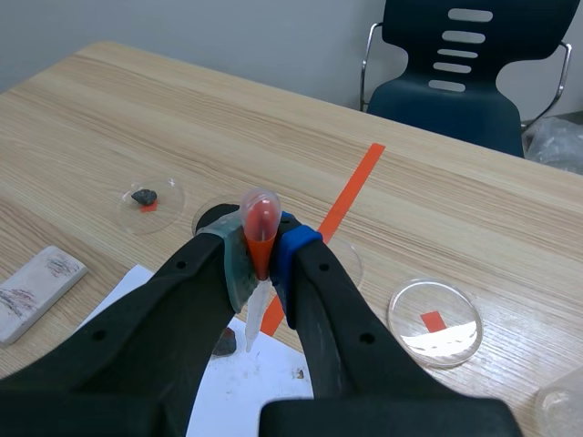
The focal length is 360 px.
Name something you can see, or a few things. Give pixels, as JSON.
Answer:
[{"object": "dropper", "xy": [260, 214]}]

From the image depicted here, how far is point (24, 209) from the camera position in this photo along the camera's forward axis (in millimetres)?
475

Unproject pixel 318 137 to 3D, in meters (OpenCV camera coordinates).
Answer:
(0.032, -0.120, 0.544)

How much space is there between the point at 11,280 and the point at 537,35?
1173 millimetres

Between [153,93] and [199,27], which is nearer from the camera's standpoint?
[153,93]

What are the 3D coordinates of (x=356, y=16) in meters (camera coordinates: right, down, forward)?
(0.183, -0.617, 1.090)

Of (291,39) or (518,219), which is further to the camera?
(291,39)

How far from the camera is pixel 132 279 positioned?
0.40 meters

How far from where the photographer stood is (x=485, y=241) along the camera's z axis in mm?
420

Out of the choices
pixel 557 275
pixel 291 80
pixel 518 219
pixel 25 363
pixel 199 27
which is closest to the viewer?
pixel 25 363

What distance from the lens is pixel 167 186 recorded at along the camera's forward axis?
492 mm

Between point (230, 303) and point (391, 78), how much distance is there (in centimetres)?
130.8

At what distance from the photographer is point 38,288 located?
383 mm

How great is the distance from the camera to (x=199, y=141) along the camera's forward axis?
1.793 ft

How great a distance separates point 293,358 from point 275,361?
18 millimetres

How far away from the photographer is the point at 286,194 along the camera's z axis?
0.47 metres

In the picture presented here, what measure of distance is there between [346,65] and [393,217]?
0.93 meters

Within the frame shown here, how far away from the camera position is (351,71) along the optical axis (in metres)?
1.24
